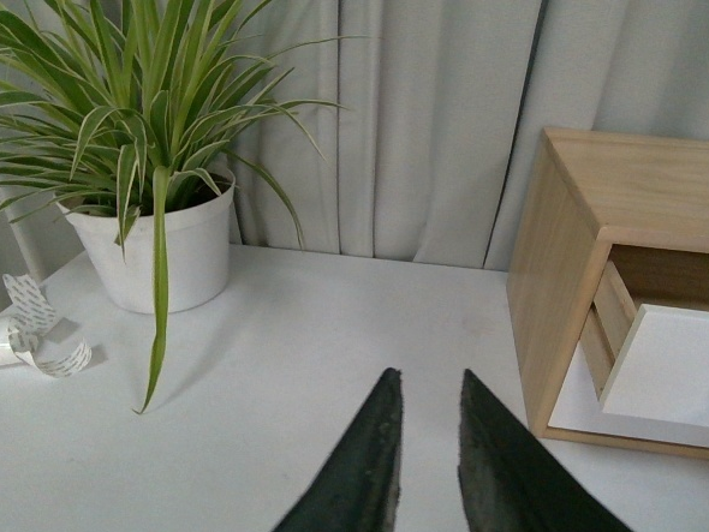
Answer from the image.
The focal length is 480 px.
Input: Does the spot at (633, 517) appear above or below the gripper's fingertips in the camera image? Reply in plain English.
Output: In the camera image, the spot at (633, 517) is below the gripper's fingertips.
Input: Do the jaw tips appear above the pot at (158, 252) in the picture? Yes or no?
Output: No.
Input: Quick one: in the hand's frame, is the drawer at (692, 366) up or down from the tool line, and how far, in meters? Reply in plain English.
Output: Move 0.100 m down.
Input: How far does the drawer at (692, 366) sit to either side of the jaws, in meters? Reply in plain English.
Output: Probably 0.168 m right.
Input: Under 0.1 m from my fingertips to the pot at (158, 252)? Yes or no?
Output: No.
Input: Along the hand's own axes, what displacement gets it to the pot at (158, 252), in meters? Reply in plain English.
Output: Go 0.196 m left, 0.102 m down and 0.291 m forward.
